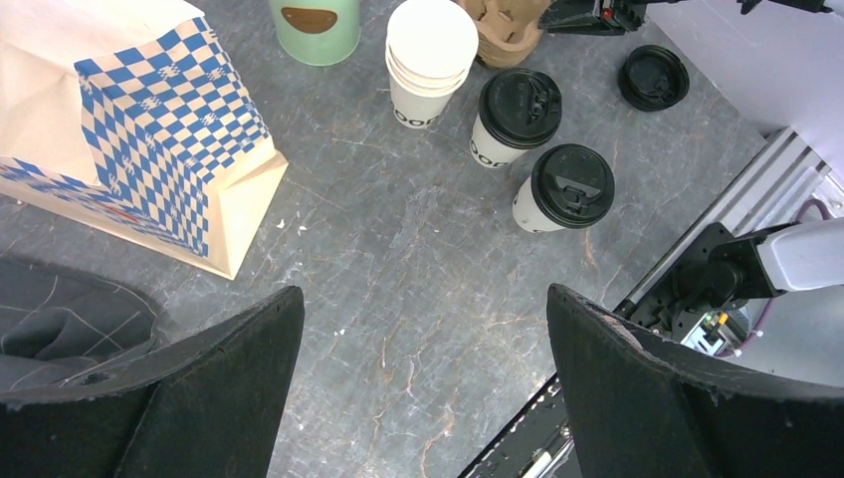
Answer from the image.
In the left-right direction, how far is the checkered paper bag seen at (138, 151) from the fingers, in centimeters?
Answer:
Relative to the jaws, the side-to-side position of the checkered paper bag is 18.9 centimeters left.
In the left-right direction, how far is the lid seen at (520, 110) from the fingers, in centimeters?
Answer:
Relative to the jaws, the side-to-side position of the lid seen at (520, 110) is 9.8 centimeters right.
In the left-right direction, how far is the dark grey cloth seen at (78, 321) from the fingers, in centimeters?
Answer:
Relative to the jaws, the side-to-side position of the dark grey cloth seen at (78, 321) is 34.1 centimeters left.
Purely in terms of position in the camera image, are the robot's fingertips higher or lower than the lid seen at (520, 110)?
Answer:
The robot's fingertips are lower in the camera image.
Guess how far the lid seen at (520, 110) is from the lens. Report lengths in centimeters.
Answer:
The camera sees the lid seen at (520, 110) at a depth of 44.2 centimeters.
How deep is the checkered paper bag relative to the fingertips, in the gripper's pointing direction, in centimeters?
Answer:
Along the gripper's pointing direction, the checkered paper bag lies ahead of the fingertips by 14.6 centimeters.
